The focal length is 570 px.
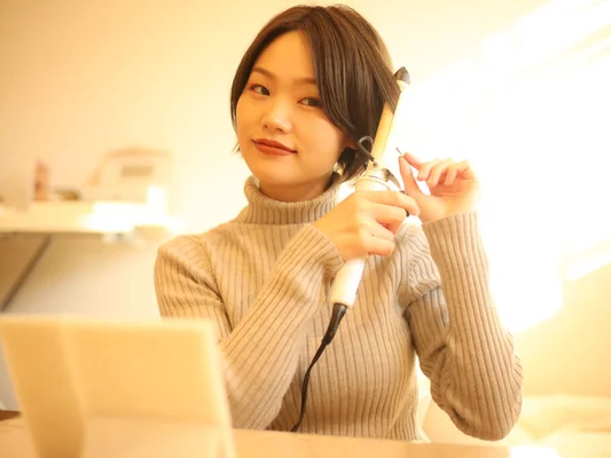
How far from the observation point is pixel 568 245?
1627 mm

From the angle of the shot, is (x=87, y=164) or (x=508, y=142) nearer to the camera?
(x=508, y=142)

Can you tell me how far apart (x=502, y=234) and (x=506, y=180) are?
16 centimetres

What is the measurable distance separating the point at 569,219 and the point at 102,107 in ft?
5.14

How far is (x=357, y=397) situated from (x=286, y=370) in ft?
0.44

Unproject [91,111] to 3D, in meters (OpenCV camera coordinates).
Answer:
(-0.77, -0.42, 2.00)

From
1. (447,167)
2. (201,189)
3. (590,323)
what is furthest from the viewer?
(201,189)

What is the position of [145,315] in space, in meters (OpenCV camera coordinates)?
(-0.56, 0.30, 1.97)

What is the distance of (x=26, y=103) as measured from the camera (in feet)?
6.75

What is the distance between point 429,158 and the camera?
173cm

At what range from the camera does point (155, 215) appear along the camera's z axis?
177cm

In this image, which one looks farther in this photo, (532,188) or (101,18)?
(101,18)

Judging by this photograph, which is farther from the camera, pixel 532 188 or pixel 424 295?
pixel 532 188

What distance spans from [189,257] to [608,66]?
1.42 metres

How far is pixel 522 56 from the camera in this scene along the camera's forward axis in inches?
66.0

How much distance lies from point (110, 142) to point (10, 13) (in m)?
0.65

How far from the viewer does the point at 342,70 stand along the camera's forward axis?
72 centimetres

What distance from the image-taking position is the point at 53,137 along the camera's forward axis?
2.03 meters

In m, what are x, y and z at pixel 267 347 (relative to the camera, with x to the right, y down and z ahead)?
(-0.04, 0.12, 0.58)

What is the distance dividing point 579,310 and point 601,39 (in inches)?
30.4

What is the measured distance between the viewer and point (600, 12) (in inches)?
64.0

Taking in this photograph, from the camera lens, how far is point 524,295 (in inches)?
64.6

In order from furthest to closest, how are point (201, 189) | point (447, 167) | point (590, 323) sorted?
1. point (201, 189)
2. point (590, 323)
3. point (447, 167)
